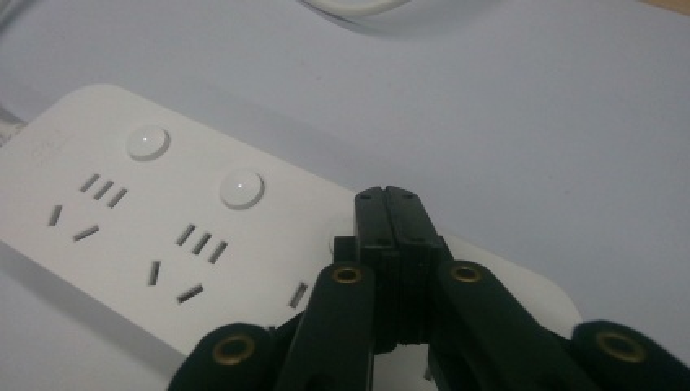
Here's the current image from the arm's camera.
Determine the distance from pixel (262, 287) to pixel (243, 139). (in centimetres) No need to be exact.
9 centimetres
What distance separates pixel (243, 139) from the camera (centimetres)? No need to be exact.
17 centimetres
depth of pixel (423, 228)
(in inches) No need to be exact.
3 inches
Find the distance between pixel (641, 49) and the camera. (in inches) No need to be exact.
8 inches
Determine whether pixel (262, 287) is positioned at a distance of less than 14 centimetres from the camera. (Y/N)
Y
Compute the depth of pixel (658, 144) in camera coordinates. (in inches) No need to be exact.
7 inches
